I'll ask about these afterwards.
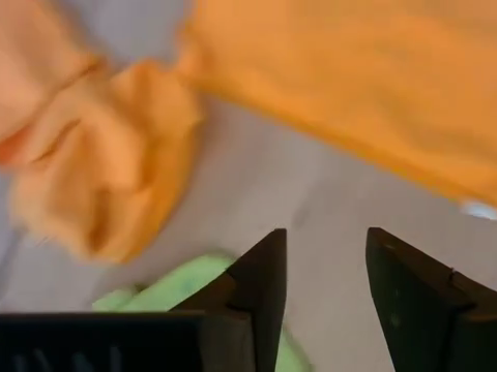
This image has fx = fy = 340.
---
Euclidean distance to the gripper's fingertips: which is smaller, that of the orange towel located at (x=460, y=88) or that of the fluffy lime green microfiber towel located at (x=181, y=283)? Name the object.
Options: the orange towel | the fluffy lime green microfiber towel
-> the orange towel
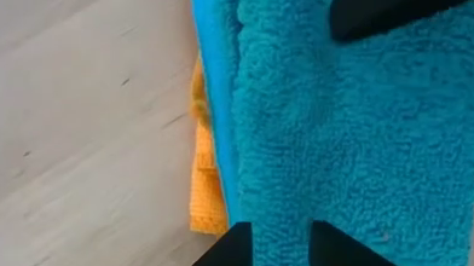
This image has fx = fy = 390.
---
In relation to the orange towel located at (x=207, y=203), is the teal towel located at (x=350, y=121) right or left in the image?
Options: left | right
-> right
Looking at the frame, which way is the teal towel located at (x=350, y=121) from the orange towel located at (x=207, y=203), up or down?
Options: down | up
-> up
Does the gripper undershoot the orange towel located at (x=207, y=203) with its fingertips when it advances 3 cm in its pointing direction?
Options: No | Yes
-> Yes
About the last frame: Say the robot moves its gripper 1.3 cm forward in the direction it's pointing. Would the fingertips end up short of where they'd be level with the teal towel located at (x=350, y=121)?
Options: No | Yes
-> Yes
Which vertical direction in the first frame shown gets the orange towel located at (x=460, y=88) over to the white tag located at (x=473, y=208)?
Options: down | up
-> down
